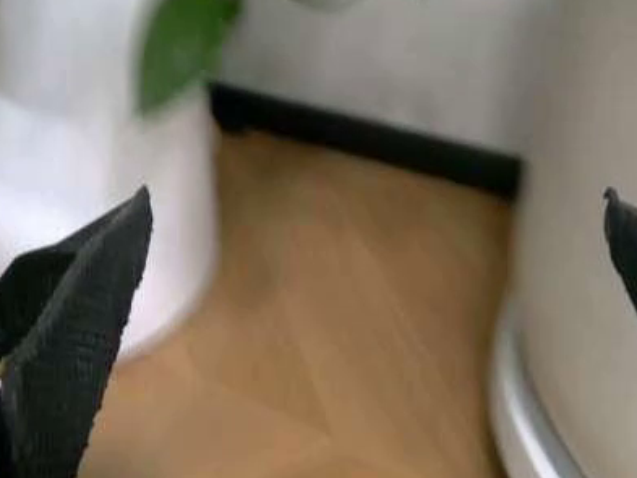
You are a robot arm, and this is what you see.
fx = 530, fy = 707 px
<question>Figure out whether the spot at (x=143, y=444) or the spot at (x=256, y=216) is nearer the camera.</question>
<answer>The spot at (x=143, y=444).</answer>
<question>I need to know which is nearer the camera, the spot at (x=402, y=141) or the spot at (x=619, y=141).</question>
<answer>The spot at (x=619, y=141).</answer>
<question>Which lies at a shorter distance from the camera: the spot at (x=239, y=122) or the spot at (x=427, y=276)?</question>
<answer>The spot at (x=427, y=276).</answer>
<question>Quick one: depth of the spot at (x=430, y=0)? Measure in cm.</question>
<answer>80.5 centimetres.</answer>
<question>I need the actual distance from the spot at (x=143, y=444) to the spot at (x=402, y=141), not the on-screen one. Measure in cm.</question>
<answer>56.0 centimetres.</answer>
